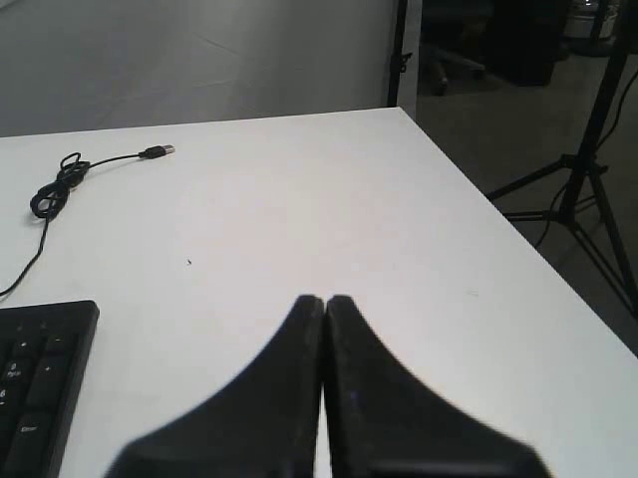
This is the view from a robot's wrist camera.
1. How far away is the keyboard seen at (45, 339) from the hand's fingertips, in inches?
Roughly 9.2 in
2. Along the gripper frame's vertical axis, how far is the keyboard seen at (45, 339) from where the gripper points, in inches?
Down: 3.6 in
